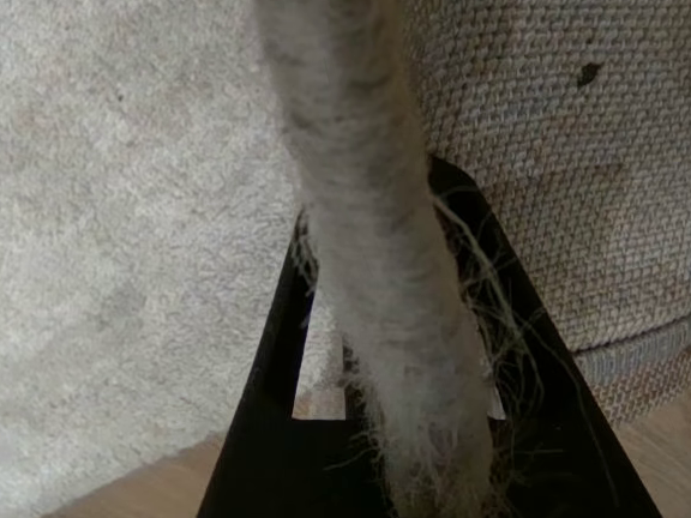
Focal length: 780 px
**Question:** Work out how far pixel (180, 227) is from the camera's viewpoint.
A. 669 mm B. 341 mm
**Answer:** B. 341 mm

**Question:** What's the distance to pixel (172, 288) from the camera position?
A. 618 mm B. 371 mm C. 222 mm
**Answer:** B. 371 mm

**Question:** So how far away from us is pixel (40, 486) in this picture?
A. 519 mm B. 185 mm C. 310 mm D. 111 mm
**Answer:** A. 519 mm

